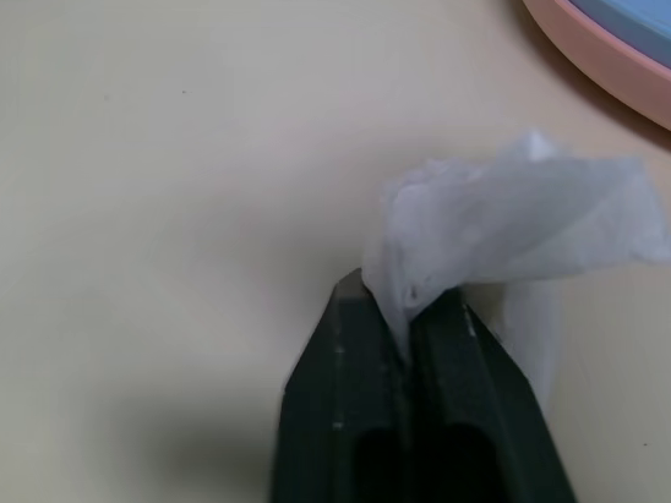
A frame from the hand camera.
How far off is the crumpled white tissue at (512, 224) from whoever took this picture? 68 millimeters
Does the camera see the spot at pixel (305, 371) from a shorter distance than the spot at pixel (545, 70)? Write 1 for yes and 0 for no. 1
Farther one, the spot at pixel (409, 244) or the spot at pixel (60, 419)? the spot at pixel (60, 419)
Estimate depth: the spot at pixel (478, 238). 68 millimeters
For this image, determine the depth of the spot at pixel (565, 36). 150 millimeters
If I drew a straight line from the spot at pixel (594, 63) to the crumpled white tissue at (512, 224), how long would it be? 108 millimeters
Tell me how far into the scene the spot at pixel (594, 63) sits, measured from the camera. 145 millimeters
